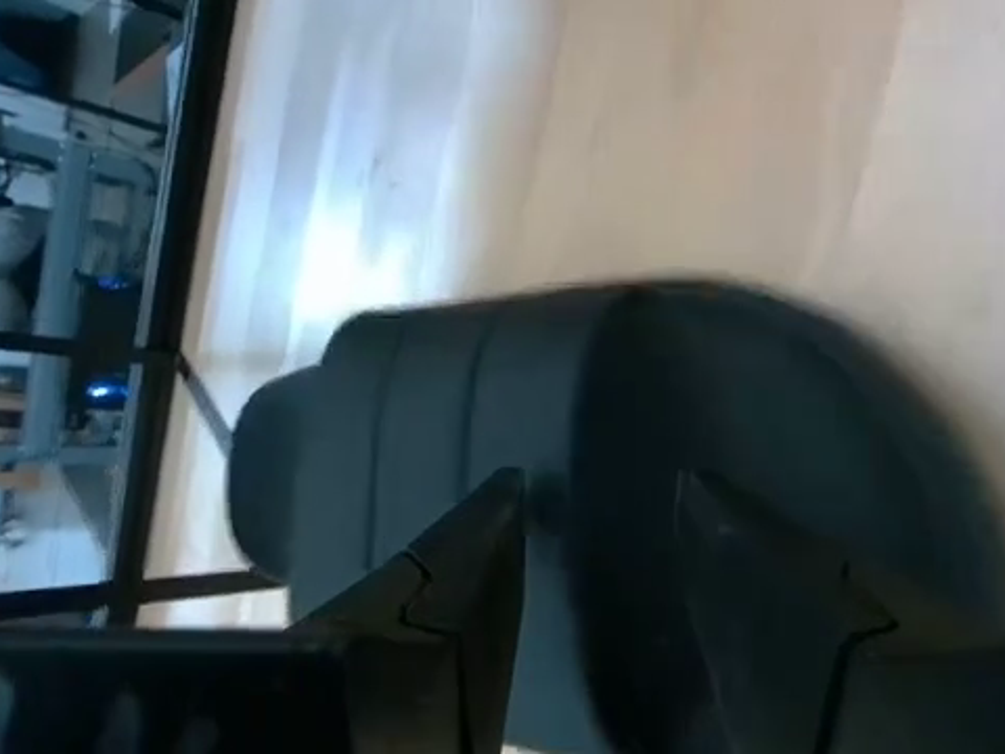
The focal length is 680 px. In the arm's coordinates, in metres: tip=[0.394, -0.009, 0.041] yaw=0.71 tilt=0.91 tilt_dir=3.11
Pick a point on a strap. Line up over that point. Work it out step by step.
Strap: at (601, 449)
Going straight down, the gripper lands at: (585, 503)
Gap right in the picture ≈ 0.002 m
Gap up in the picture ≈ 0.009 m
Picture right, in the arm's axes = (cos(yaw), sin(yaw)) = (cos(0.71), sin(0.71)) = (0.758, 0.652)
Picture up, in the arm's axes = (-sin(yaw), cos(yaw)) = (-0.652, 0.758)
Move = gap right × picture right + gap up × picture up = 0.002 × (0.758, 0.652) + 0.009 × (-0.652, 0.758) = (-0.004, 0.008) m
New position = tip + move = (0.394, -0.009) + (-0.004, 0.008) = (0.390, -0.001) m
Length of the move = √((-0.004)² + 0.008²) = 0.009 m
Lined up already (within 0.02 m)? 0.009 < 0.02, so yes
